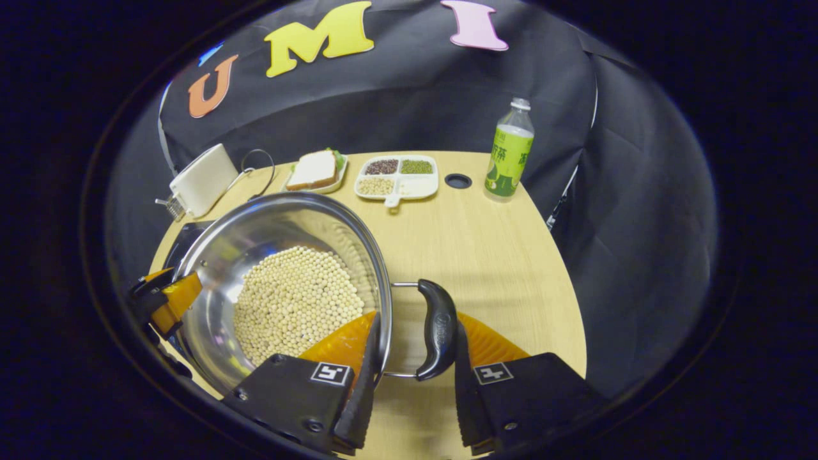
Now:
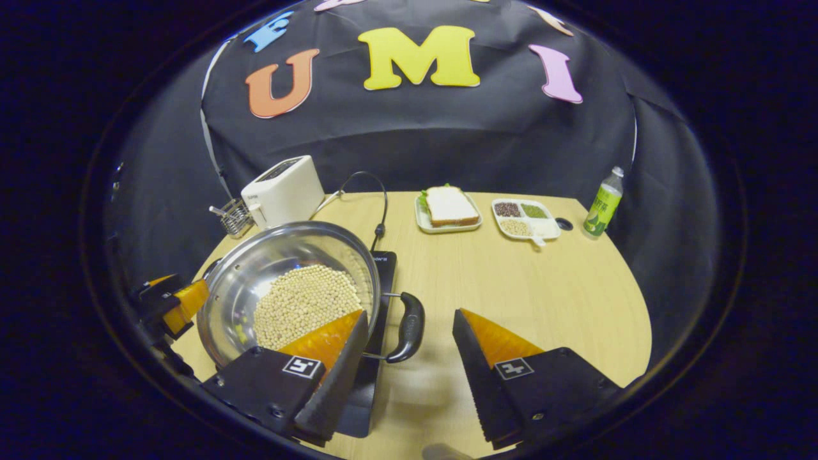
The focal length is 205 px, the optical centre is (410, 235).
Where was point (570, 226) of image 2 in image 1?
[468, 183]
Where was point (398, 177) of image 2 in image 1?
[299, 149]
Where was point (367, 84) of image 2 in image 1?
[268, 73]
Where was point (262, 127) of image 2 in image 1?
[198, 125]
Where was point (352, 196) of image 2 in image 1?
[256, 172]
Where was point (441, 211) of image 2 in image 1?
[301, 176]
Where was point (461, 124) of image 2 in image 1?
[353, 88]
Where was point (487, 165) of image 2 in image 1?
[388, 125]
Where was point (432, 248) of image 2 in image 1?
hidden
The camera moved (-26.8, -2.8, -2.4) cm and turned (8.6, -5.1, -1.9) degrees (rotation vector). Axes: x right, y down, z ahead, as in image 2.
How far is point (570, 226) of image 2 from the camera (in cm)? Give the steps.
Match in image 1: (468, 183)
Lens distortion: too large to triangulate
Depth ≈ 42.6 cm
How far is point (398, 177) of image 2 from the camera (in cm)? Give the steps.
Match in image 1: (299, 149)
Lens distortion: too large to triangulate
Depth ≈ 68.4 cm
